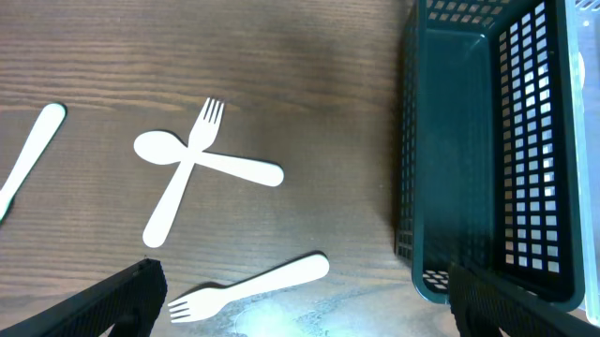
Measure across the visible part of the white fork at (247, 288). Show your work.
Real span ≈ 16.0 cm
Opposite edges: (171, 314), (328, 262)
Span in the image = √((328 - 171)² + (314 - 262)²) = 165 px
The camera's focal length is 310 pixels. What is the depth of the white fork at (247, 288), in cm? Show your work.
Distance = focal length × real span / span in the image = 310 × 16.0 / 165 = 30.1 cm
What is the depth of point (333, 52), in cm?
34.4
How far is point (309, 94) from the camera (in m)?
0.335
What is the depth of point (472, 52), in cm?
34.7
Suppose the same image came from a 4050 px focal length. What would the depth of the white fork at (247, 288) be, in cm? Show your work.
Distance = focal length × real span / span in the image = 4050 × 16.0 / 165 = 392.7 cm
